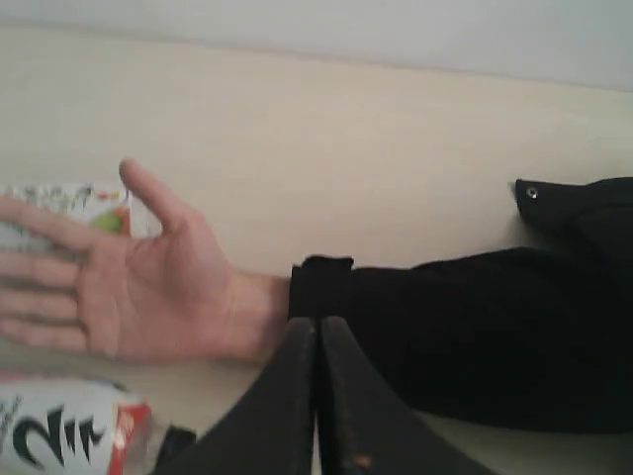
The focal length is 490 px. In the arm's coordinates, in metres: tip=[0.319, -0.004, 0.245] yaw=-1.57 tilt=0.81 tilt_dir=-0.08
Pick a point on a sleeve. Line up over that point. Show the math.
Sleeve: pixel (475, 317)
Where the gripper would land: (279, 422)
Offset right in the image ≈ 0.128 m
Offset up in the image ≈ 0.063 m
Image right, in the arm's axes = (cos(yaw), sin(yaw)) = (cos(-1.57), sin(-1.57)) = (0.001, -1.000)
Image up, in the arm's axes = (-sin(yaw), cos(yaw)) = (1.000, 0.001)
Move = offset right × image right + offset up × image up = 0.128 × (0.001, -1.000) + 0.063 × (1.000, 0.001) = (0.063, -0.128) m
Goal = tip + move = (0.319, -0.004) + (0.063, -0.128) = (0.382, -0.132) m
Length of the move = √(0.063² + (-0.128)²) = 0.143 m
Lined up to begin with (within 0.02 m)? 0.143 ≥ 0.02, so no
